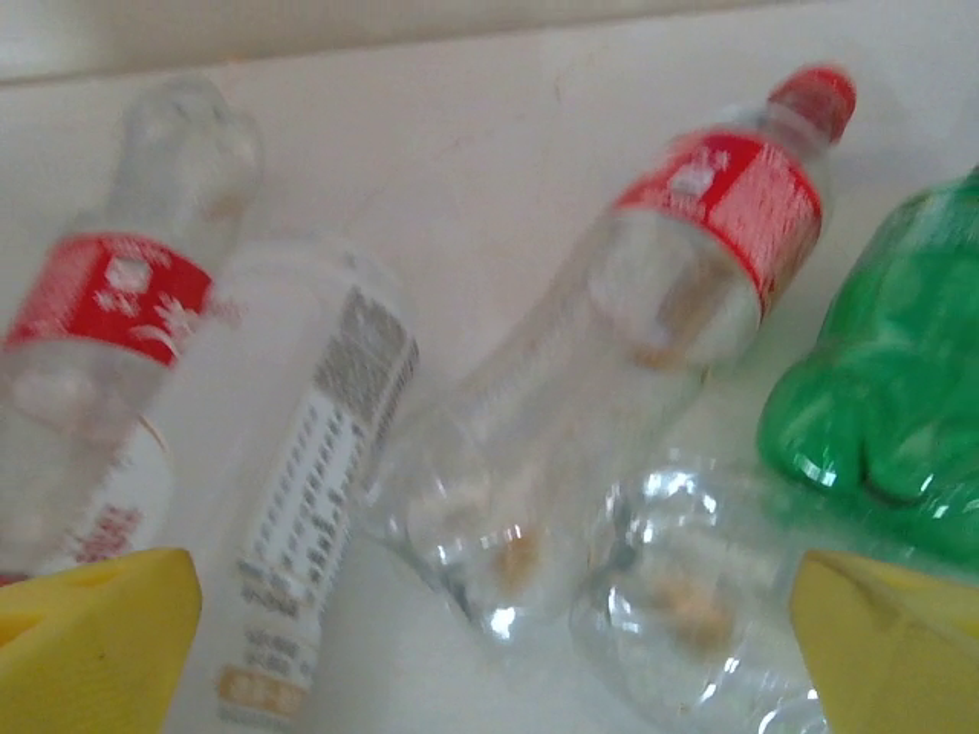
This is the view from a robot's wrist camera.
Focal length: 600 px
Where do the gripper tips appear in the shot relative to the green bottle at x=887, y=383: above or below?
In the shot, the gripper tips are below the green bottle at x=887, y=383.
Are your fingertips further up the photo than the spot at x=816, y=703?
Yes.
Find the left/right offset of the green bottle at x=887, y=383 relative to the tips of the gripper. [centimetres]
I'd say 9 cm to the right.
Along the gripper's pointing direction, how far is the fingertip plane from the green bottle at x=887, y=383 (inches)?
The green bottle at x=887, y=383 is 2 in ahead.
